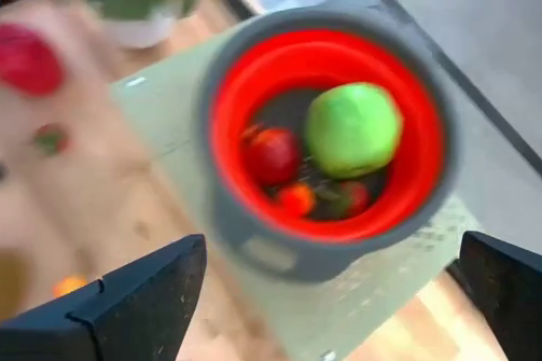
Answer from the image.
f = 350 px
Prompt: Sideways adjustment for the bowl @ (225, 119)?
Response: Something like 7.6 cm to the left.

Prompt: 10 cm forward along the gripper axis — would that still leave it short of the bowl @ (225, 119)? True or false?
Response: true

